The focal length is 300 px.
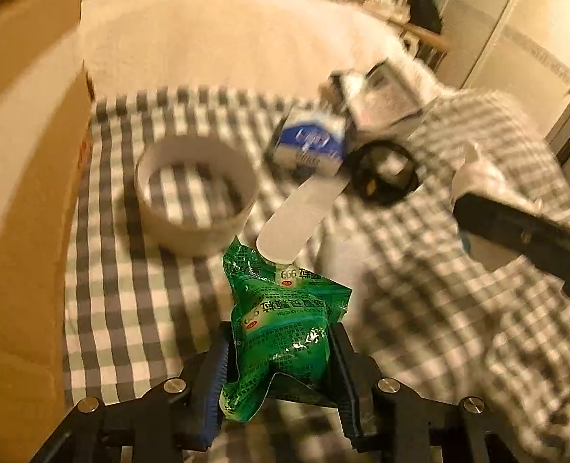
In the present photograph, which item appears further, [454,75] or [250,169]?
[454,75]

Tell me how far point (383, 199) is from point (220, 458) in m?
0.223

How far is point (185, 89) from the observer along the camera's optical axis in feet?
0.753

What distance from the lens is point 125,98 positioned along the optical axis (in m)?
0.208

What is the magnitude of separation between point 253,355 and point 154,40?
319 mm

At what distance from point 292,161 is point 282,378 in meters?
0.166

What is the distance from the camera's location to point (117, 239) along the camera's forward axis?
15.8 cm

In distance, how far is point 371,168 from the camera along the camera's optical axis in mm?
235

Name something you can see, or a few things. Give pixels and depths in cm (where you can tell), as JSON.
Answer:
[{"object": "dark bar", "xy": [550, 245]}, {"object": "crumpled green sachet", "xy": [282, 330], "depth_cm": 10.0}, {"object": "checked cloth", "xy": [138, 292], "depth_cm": 14.6}, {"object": "clear strip", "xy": [301, 220]}]

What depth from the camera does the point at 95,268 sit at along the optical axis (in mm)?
144

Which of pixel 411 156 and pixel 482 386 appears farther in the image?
pixel 411 156

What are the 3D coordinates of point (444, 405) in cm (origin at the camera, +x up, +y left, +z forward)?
(-5.0, -4.8, 6.6)

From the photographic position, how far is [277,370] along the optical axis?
9.3cm

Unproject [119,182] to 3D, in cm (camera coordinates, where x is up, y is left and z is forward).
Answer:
(3.6, 11.3, 17.9)

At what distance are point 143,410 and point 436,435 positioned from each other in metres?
0.080

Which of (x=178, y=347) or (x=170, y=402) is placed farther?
(x=178, y=347)

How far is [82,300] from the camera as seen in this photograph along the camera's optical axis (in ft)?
0.437

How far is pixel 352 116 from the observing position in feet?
0.900
